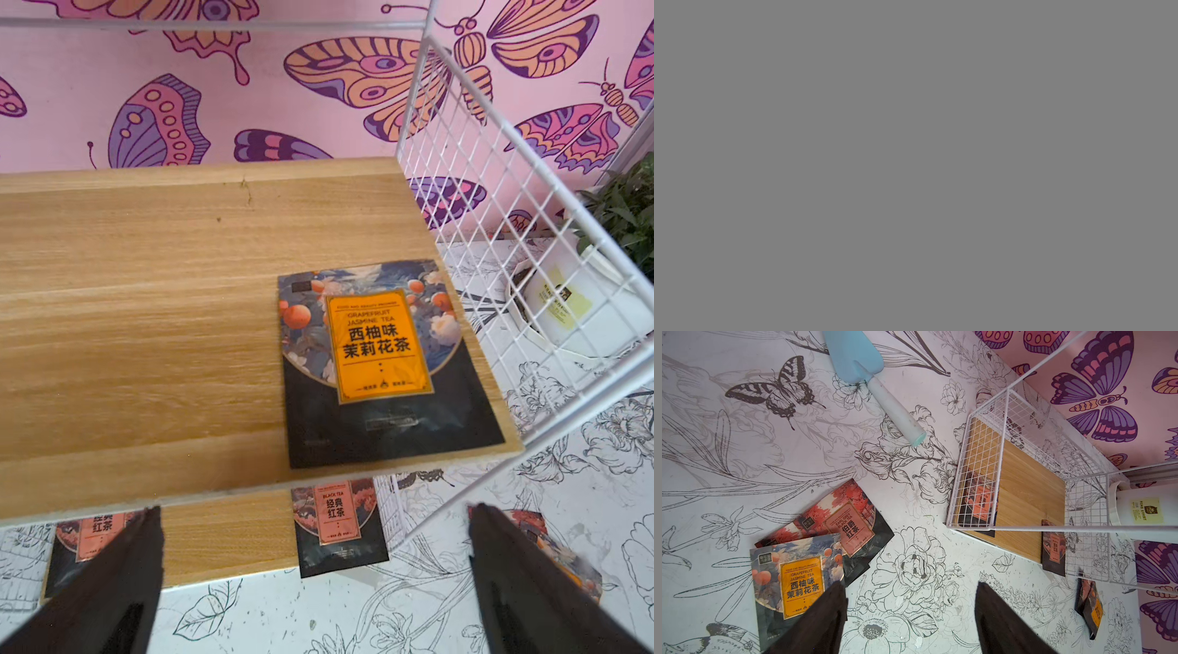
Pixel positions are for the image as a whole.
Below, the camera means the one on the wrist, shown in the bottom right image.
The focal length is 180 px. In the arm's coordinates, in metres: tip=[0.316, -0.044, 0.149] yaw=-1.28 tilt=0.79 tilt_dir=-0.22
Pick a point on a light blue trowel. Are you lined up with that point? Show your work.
Light blue trowel: pixel (875, 378)
Spot straight below the gripper: (860, 557)
Offset right in the image: about 0.005 m
Offset up in the image: about 0.218 m
Image right, in the arm's axes = (cos(yaw), sin(yaw)) = (cos(-1.28), sin(-1.28)) = (0.287, -0.958)
Image up, in the arm's axes = (-sin(yaw), cos(yaw)) = (0.958, 0.287)
Move = offset right * image right + offset up * image up = 0.005 * (0.287, -0.958) + 0.218 * (0.958, 0.287) = (0.210, 0.058) m
Goal = tip + move = (0.316, -0.044) + (0.210, 0.058) = (0.526, 0.014) m
Distance to move = sqrt(0.210^2 + 0.058^2) = 0.218 m
Lined up (within 0.02 m)? 0.218 >= 0.02, so no
